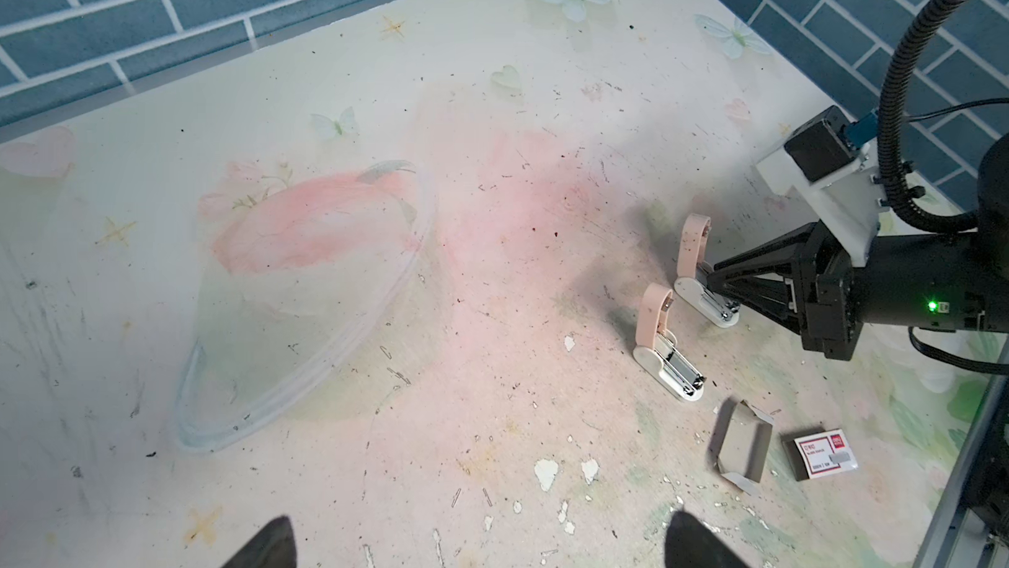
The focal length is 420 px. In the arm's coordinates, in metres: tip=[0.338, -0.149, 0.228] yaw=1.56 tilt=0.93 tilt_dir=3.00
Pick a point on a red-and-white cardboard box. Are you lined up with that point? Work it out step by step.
Red-and-white cardboard box: pixel (826, 452)
Spot straight below the gripper: (417, 516)
Offset right in the picture ~ 0.339 m
Offset up in the picture ~ 0.043 m
Picture right, in the arm's axes = (cos(yaw), sin(yaw)) = (cos(1.56), sin(1.56)) = (0.011, 1.000)
Picture up, in the arm's axes = (-sin(yaw), cos(yaw)) = (-1.000, 0.011)
Move = offset right * picture right + offset up * picture up = 0.339 * (0.011, 1.000) + 0.043 * (-1.000, 0.011) = (-0.039, 0.339) m
New position = tip + move = (0.338, -0.149) + (-0.039, 0.339) = (0.299, 0.190) m
Distance to move = sqrt((-0.039)**2 + 0.339**2) = 0.341 m
Lined up (within 0.02 m)? 0.341 >= 0.02, so no
